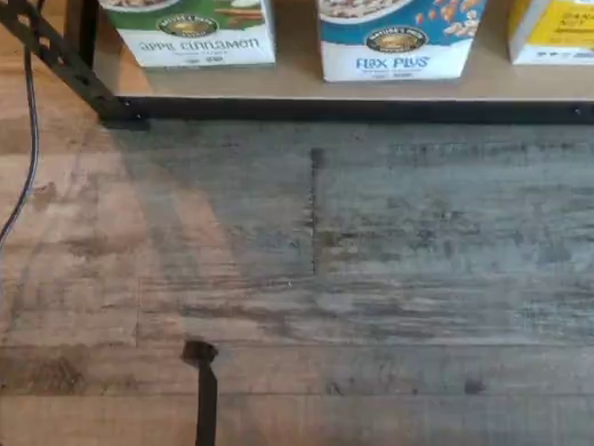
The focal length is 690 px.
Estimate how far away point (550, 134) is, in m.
0.700
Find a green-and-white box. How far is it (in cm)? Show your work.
Pixel: (189, 17)
Endpoints: (110, 17), (271, 17)
Span in the image = 271 - 110 = 161 px
Real span: about 12.7 cm
Depth = focal length * real span / span in the image = 690 * 12.7 / 161 = 54.4 cm
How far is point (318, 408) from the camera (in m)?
0.677
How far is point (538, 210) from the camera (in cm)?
69.0
